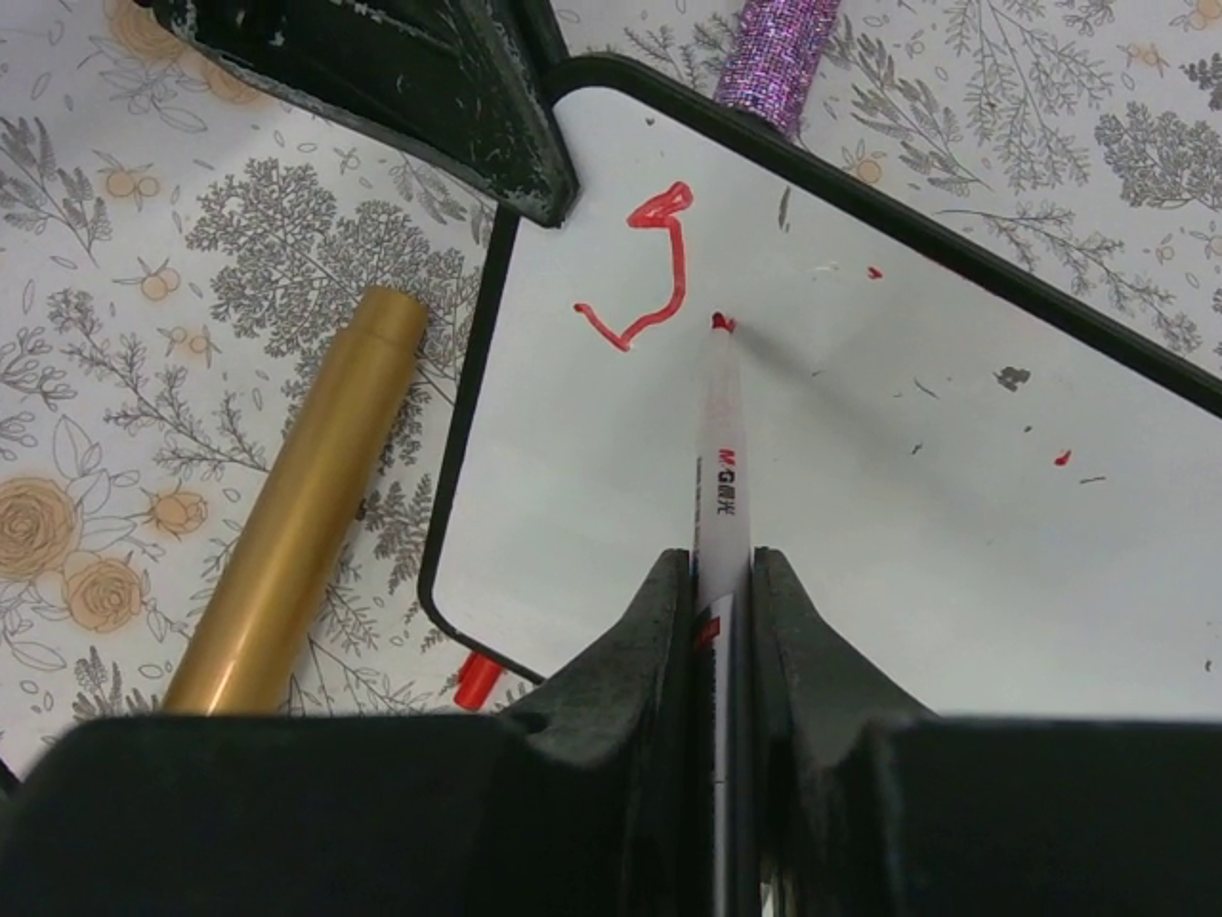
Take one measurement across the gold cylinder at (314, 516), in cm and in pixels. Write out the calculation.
Real span ≈ 3.2 cm
Edge pixels: (262, 492), (346, 531)
Apparent span = √((346 − 262)² + (531 − 492)²) = 93 px
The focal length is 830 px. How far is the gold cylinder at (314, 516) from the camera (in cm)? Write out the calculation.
Distance = focal length × real span ÷ apparent span = 830 × 3.2 ÷ 93 = 28.6 cm
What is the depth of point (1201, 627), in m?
0.199
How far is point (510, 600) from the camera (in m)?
0.268
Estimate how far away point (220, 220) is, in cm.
33.6
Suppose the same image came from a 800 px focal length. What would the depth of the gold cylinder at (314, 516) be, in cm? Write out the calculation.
Distance = focal length × real span ÷ apparent span = 800 × 3.2 ÷ 93 = 27.5 cm
